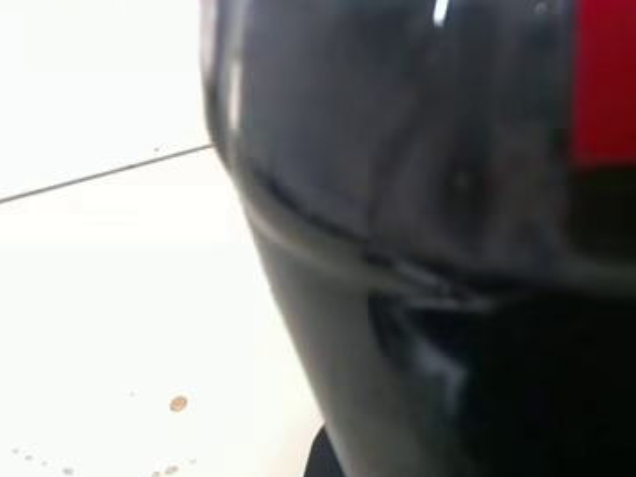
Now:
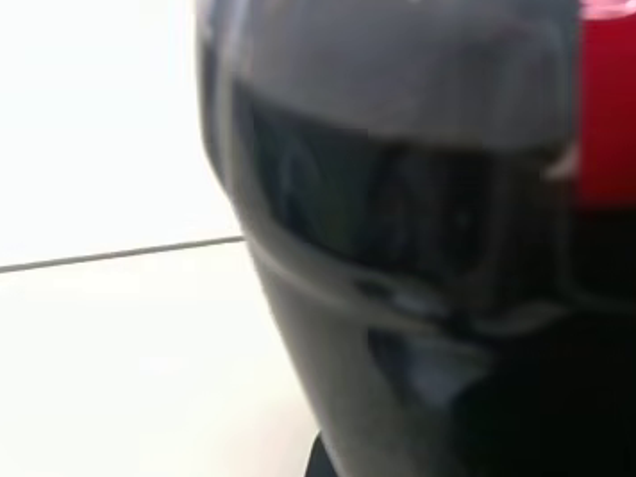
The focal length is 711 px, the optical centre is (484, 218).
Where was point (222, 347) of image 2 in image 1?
[17, 291]
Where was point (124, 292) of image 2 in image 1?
out of view
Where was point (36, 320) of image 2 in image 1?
out of view
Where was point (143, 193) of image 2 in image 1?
out of view
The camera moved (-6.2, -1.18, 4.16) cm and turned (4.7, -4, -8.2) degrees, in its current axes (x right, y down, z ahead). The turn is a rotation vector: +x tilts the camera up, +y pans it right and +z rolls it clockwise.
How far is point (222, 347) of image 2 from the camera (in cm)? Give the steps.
Same point in image 1: (17, 291)
Lens distortion: too large to triangulate
Estimated depth ≈ 17.3 cm
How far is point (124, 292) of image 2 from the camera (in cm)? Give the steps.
Same point in image 1: out of view, so can't triangulate
Estimated depth ≈ 18.9 cm
